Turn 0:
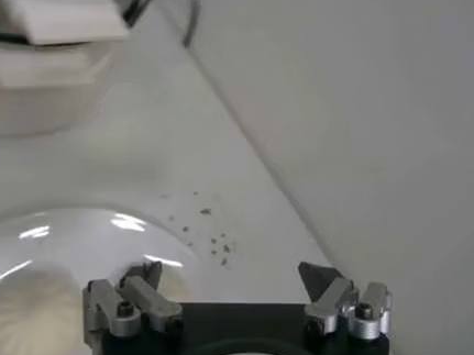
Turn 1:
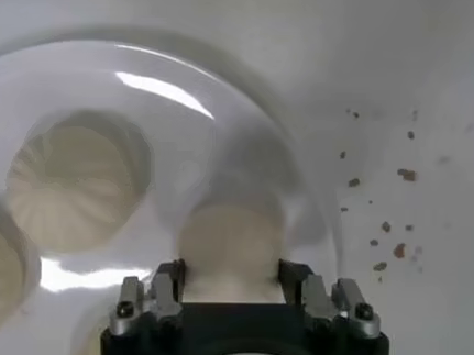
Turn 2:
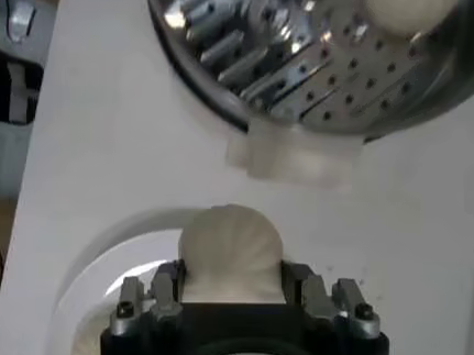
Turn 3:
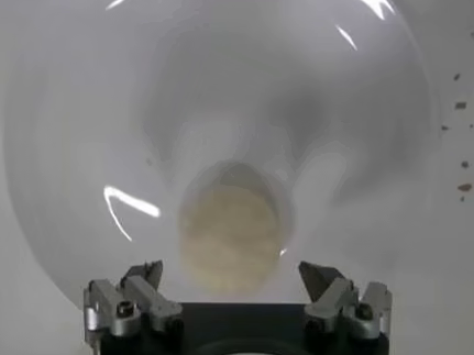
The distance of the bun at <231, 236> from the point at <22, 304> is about 18 cm.
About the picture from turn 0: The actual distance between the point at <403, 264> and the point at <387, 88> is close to 22 cm.
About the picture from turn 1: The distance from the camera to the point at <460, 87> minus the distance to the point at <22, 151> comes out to 6 cm.
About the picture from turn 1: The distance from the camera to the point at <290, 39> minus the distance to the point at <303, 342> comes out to 13 cm.
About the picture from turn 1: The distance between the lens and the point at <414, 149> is 28 cm.
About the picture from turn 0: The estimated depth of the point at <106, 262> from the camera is 37 cm.
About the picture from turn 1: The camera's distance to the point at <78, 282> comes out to 24 cm.
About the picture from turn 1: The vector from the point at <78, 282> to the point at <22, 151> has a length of 10 cm.
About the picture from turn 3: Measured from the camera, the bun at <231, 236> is 28 cm away.
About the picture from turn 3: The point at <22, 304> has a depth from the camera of 29 cm.
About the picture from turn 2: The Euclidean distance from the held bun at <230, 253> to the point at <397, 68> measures 23 cm.
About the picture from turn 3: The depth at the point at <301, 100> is 28 cm.
